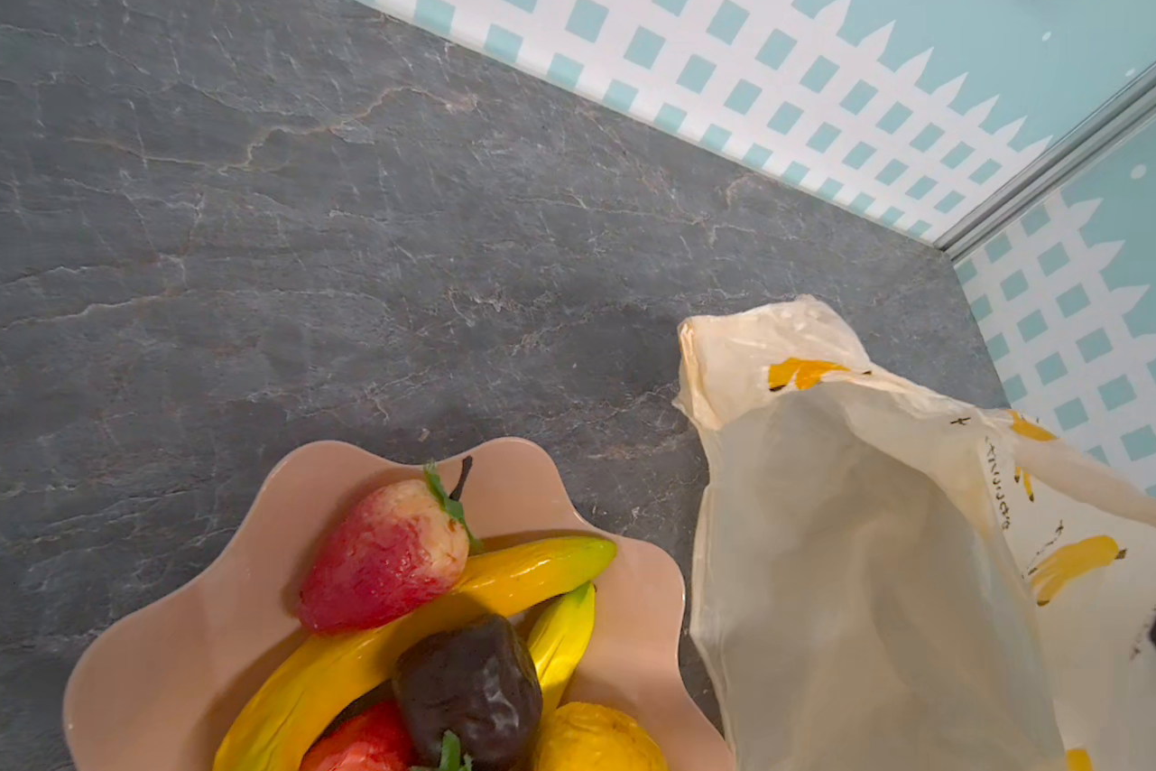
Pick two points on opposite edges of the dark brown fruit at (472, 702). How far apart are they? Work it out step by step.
Actual span ≈ 5.2 cm
Edges: (408, 729), (536, 676)
Apparent span = √((536 − 408)² + (729 − 676)²) = 139 px
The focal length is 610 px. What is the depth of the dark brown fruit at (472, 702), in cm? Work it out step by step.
Depth = focal length × actual span ÷ apparent span = 610 × 5.2 ÷ 139 = 22.8 cm
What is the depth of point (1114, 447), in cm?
69.6
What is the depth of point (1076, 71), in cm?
65.6
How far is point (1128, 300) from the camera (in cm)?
69.1
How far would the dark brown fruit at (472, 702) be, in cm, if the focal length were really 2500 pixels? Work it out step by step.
Depth = focal length × actual span ÷ apparent span = 2500 × 5.2 ÷ 139 = 93.5 cm
